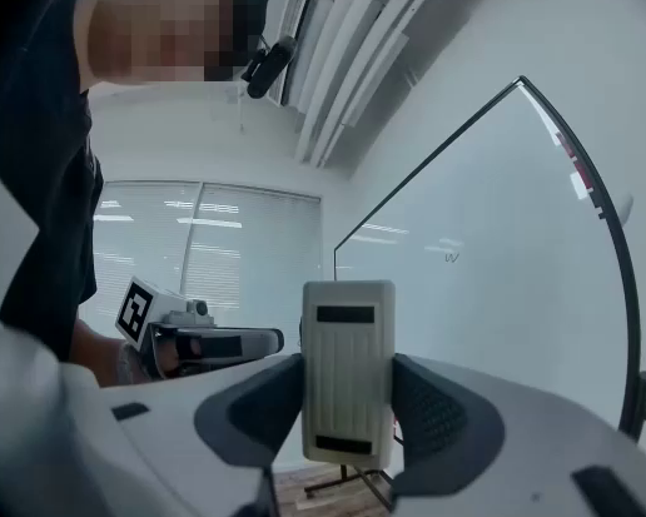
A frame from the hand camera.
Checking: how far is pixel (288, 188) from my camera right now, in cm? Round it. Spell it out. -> One hundred seventy-six centimetres.
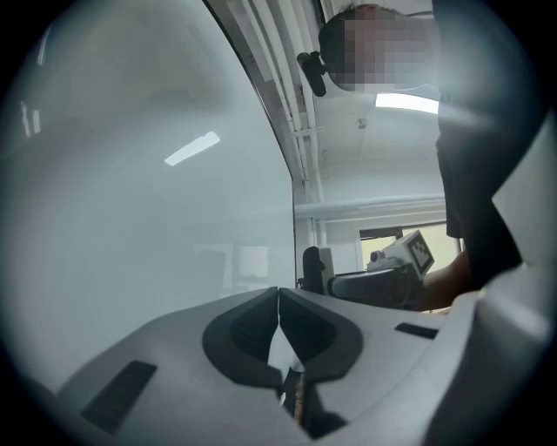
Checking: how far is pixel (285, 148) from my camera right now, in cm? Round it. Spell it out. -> Two hundred twenty-one centimetres.
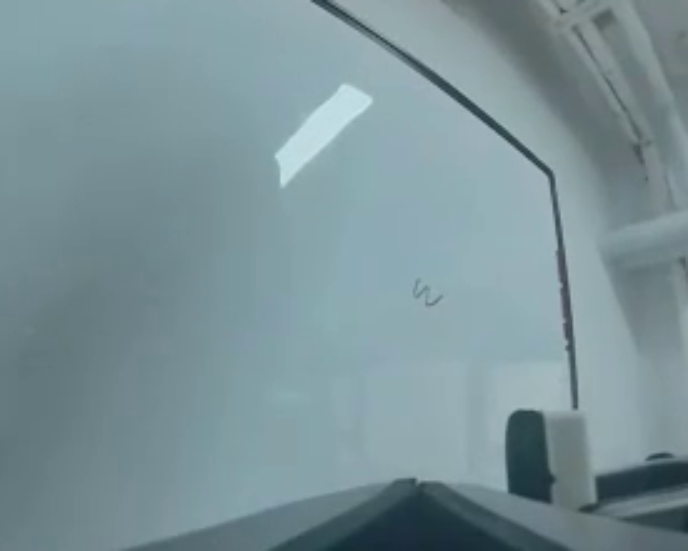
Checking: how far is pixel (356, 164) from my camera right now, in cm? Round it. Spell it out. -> Thirty-six centimetres.
